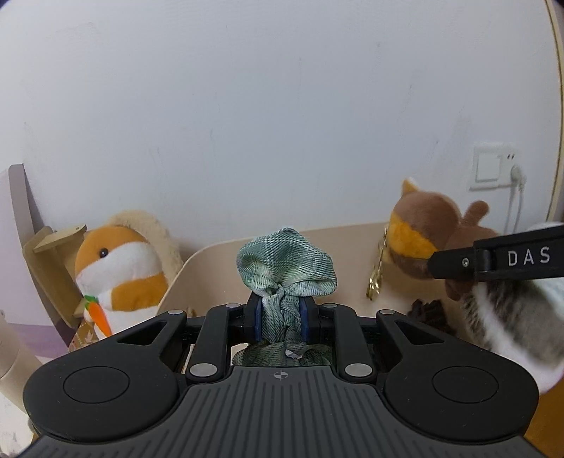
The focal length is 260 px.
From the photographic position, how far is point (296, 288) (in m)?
0.128

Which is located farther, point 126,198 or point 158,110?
point 126,198

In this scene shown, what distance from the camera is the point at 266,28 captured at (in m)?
0.260

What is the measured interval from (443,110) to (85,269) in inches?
20.62

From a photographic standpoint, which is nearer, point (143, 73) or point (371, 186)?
point (143, 73)

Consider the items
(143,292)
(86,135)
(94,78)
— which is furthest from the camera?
(86,135)

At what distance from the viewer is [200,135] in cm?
32.0

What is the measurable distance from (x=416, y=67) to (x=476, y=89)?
0.443 ft

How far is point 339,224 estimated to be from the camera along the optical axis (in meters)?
0.401

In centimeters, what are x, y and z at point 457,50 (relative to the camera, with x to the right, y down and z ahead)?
(28.1, -28.8, 27.4)

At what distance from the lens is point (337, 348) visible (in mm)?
72

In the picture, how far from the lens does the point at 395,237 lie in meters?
0.184

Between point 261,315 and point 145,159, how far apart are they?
1.024ft

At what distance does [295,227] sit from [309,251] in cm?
26.2

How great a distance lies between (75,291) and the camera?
0.371 meters

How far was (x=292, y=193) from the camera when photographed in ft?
1.218

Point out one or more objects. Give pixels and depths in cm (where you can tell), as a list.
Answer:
- carrot (100,317): 21.7 cm
- gold keychain (376,278)
- bunched green woven cloth (286,267): 13.2 cm

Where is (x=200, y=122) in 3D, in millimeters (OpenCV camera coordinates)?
(-107, -141, 311)
